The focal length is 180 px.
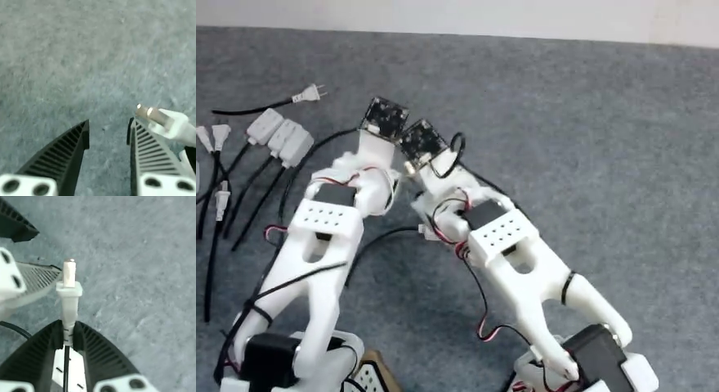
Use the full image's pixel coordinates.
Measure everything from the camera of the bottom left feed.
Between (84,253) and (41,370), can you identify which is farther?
(84,253)

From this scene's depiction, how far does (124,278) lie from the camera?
246mm

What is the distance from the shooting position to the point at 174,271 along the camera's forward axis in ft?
0.867

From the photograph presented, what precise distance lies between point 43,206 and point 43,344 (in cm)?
22.3

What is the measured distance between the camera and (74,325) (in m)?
0.125

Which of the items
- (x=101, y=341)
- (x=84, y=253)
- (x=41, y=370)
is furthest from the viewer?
(x=84, y=253)

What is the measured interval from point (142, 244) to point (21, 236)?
0.179 m

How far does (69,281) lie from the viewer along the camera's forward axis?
0.358 feet

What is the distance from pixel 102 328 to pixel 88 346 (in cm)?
11.3

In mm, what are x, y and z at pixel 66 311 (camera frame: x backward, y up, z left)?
(-117, -11, 20)

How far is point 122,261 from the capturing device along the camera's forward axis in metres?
0.254

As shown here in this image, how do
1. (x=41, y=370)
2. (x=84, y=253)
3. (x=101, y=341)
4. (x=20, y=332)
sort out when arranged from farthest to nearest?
(x=84, y=253)
(x=20, y=332)
(x=101, y=341)
(x=41, y=370)

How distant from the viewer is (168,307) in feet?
0.798

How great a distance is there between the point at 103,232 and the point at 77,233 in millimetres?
39

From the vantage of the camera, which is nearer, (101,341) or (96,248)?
(101,341)

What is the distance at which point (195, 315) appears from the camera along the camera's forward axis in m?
0.246

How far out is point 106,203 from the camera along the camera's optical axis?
0.285m

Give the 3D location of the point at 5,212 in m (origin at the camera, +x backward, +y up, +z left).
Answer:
(-0.126, 0.057, 0.065)

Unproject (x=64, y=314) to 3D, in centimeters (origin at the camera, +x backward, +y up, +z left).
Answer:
(-11.9, -1.4, 2.2)

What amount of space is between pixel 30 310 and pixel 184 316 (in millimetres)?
190

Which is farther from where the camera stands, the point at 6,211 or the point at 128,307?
the point at 128,307

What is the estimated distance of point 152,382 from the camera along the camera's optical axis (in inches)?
8.14

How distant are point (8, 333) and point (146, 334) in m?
0.156
